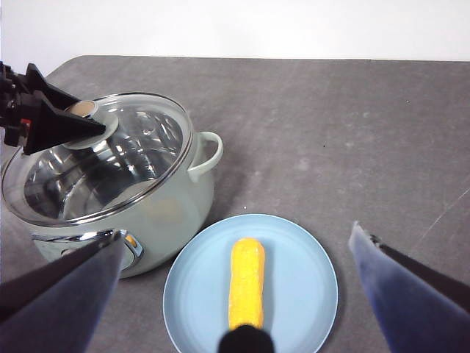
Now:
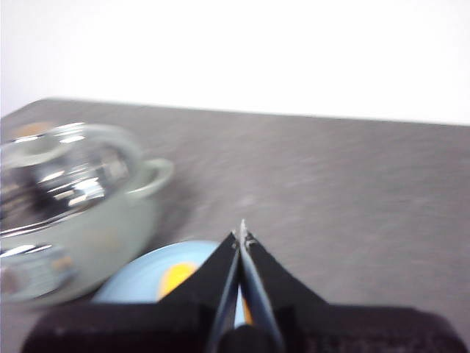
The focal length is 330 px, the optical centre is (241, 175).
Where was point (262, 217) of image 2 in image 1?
[321, 183]
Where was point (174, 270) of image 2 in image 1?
[238, 246]
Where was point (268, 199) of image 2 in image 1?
[326, 163]
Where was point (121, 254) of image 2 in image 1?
[183, 229]
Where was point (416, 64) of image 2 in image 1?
out of view
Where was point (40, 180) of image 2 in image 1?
[94, 154]
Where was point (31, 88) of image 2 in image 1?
[64, 45]
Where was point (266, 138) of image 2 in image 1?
[318, 90]
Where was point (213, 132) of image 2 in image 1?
[258, 85]
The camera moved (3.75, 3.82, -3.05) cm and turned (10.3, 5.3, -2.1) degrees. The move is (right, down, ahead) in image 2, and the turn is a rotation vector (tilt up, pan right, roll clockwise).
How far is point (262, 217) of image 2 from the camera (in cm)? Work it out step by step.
Match in image 1: (321, 183)
Lens distortion: small
Corrected for the turn = (321, 183) rotated by (-10.3, -5.3, 2.1) degrees = (289, 245)
Disparity in y = 245 - 217 = 28 px
Pixels from centre = 245 - 175 = 70 px
Depth = (focal length · move down - pixels from centre · move ahead) / disparity = (330 · 3.82 - 70 · (-3.05)) / 28 = (1260.6 - (-213.5)) / 28 = 1474.1 / 28 = 52.6 cm
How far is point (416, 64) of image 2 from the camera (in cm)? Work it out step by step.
Match in image 1: out of view, so can't triangulate
Depth ≈ 66.4 cm
